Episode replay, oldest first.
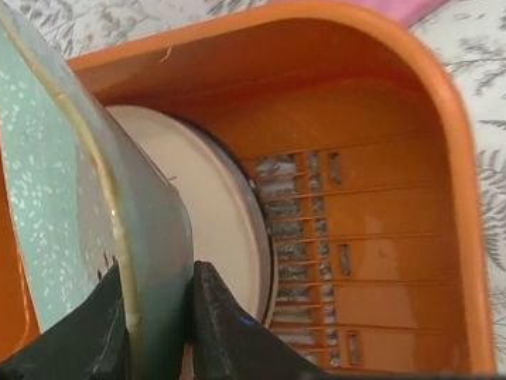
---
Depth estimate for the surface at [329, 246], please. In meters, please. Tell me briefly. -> The camera is 0.402 m from the surface at [329, 246].
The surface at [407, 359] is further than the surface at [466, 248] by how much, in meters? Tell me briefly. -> The surface at [407, 359] sits 0.162 m further back.
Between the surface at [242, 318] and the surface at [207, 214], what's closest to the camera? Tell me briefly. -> That would be the surface at [242, 318].
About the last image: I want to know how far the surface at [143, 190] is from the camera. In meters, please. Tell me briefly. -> I'd estimate 0.124 m.
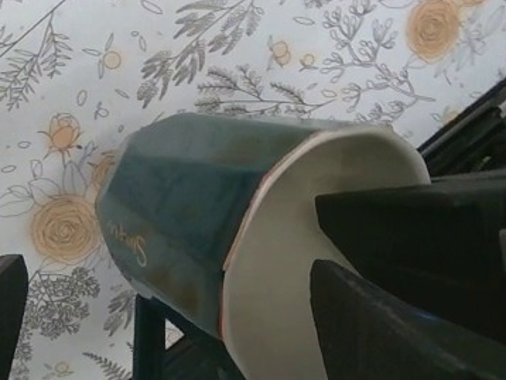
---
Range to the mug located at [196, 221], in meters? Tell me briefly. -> About 0.154 m.
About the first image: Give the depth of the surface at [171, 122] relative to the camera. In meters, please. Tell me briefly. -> 0.344 m from the camera.
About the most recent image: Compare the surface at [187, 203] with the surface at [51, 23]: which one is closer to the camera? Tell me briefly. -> The closer one is the surface at [187, 203].
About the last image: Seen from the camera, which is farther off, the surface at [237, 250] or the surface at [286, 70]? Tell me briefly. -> It's the surface at [286, 70].
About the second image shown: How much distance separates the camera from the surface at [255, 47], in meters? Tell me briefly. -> Somewhere near 0.323 m.
